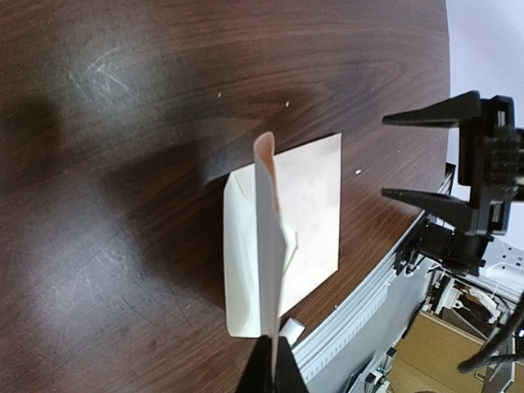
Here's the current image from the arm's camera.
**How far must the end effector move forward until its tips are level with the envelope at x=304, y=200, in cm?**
15.2

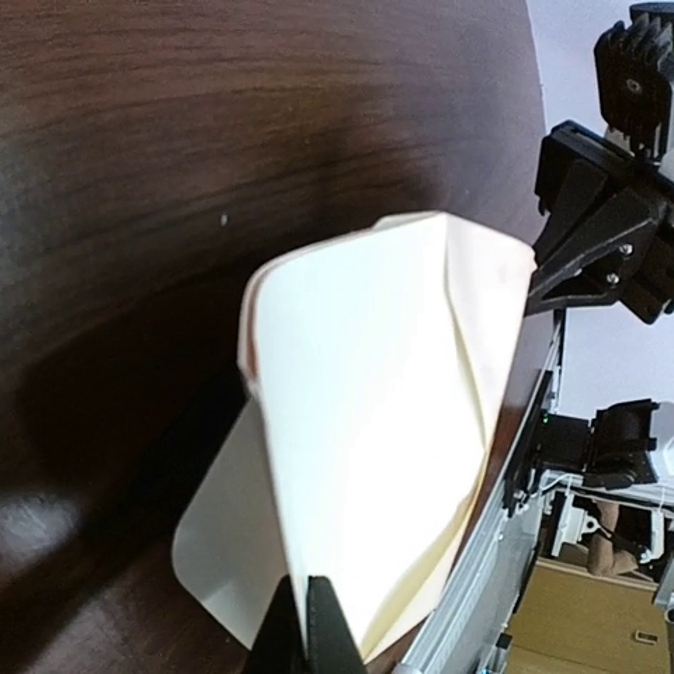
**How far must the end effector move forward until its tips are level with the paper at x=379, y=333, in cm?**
3.1

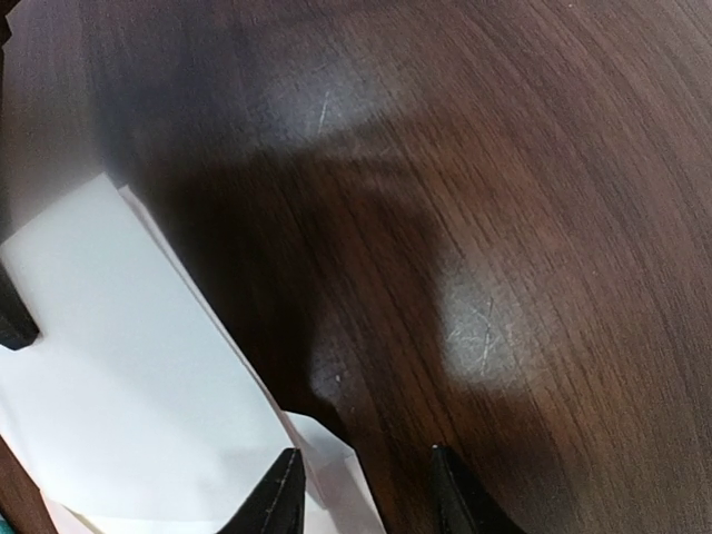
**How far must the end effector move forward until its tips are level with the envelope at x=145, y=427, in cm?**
0.9

